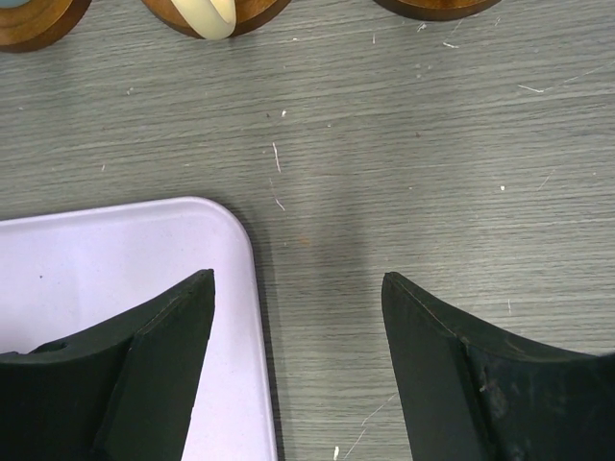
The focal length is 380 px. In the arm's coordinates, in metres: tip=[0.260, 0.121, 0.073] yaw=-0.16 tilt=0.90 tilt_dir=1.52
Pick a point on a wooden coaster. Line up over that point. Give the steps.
Wooden coaster: at (31, 26)
Going straight down, the gripper lands at: (313, 268)
Gap right in the picture ≈ -0.162 m
Gap up in the picture ≈ 0.139 m
Picture right, in the arm's axes = (cos(yaw), sin(yaw)) = (cos(-0.16), sin(-0.16)) = (0.987, -0.159)
Picture up, in the arm's axes = (-sin(yaw), cos(yaw)) = (0.159, 0.987)
Move = gap right · picture right + gap up · picture up = -0.162 · (0.987, -0.159) + 0.139 · (0.159, 0.987) = (-0.138, 0.163) m
Target = tip + move = (0.260, 0.121) + (-0.138, 0.163) = (0.122, 0.284) m
Distance to move = √((-0.138)² + 0.163²) = 0.214 m
Lined up to begin with (within 0.02 m)? 0.214 ≥ 0.02, so no
